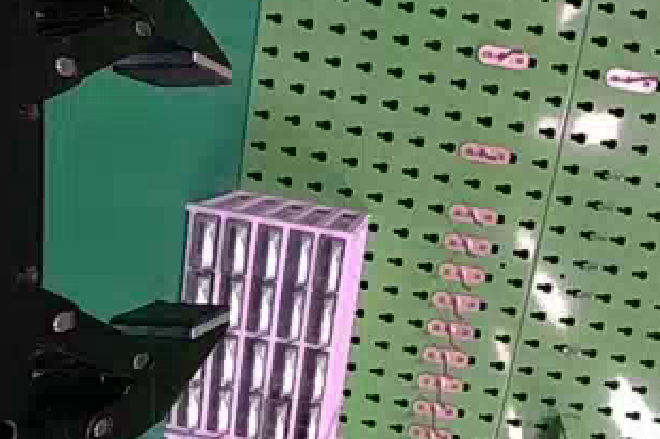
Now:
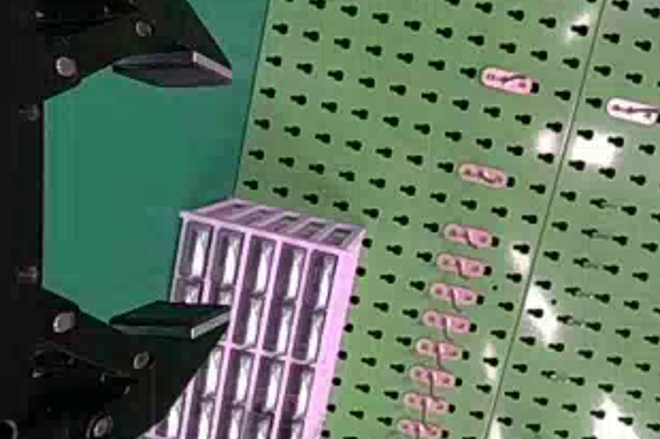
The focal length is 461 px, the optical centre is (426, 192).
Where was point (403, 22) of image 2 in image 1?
[396, 4]
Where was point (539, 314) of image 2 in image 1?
[548, 289]
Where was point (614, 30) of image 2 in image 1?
[608, 0]
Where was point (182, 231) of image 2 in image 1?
[189, 223]
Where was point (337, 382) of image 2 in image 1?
[352, 367]
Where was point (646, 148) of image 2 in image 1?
[646, 117]
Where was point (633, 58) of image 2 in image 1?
[629, 27]
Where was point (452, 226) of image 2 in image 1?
[457, 206]
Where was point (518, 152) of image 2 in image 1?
[519, 128]
